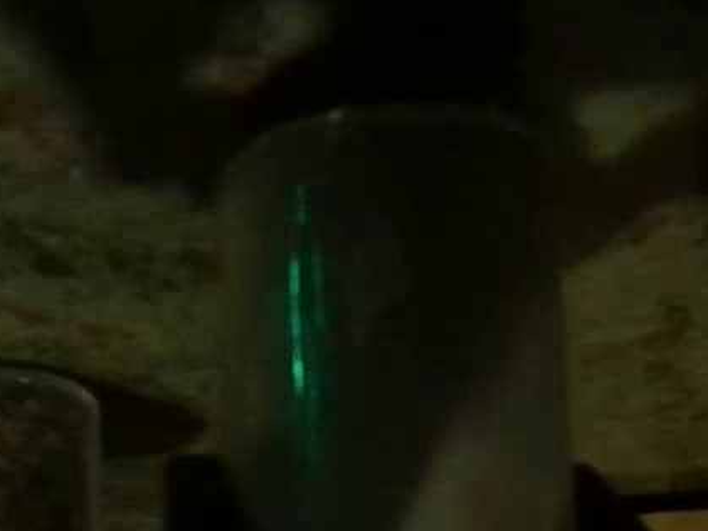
the point at x=606, y=4 depth estimate: 15.6 centimetres
the point at x=429, y=143 depth value: 15.6 centimetres
camera range to the point at x=486, y=259: 15.3 centimetres
3D dist the point at x=429, y=143 to the point at x=606, y=4: 2.6 centimetres
